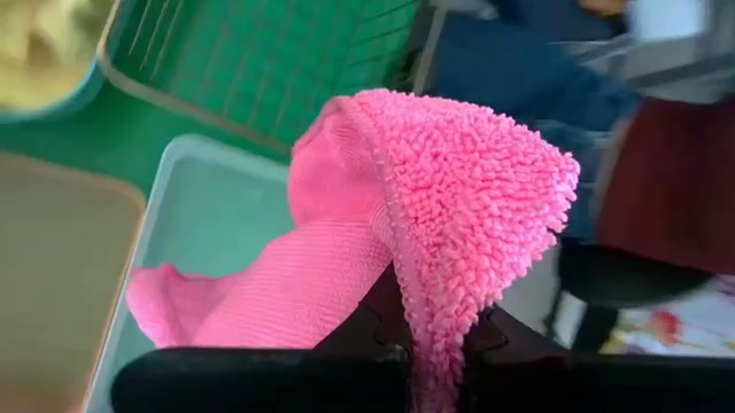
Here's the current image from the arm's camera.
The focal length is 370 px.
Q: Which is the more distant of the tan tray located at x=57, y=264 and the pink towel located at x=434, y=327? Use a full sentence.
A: Of the tan tray located at x=57, y=264 and the pink towel located at x=434, y=327, the more remote from the camera is the tan tray.
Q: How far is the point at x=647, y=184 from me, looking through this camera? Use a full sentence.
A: The estimated depth of the point at x=647, y=184 from the camera is 21.4 inches.
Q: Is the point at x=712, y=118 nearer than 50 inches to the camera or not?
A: yes
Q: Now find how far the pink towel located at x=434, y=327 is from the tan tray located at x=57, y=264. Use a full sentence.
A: A straight line from the tan tray located at x=57, y=264 to the pink towel located at x=434, y=327 would be 14.2 inches long.
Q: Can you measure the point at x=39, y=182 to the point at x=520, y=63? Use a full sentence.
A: The point at x=520, y=63 lies at a distance from the point at x=39, y=182 of about 26.3 inches.
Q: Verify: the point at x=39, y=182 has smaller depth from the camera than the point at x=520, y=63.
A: yes
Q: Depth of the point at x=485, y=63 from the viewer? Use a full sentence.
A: Relative to the camera, the point at x=485, y=63 sits at a depth of 24.6 inches.
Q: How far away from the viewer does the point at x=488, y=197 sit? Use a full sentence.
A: The camera is separated from the point at x=488, y=197 by 3.2 inches.
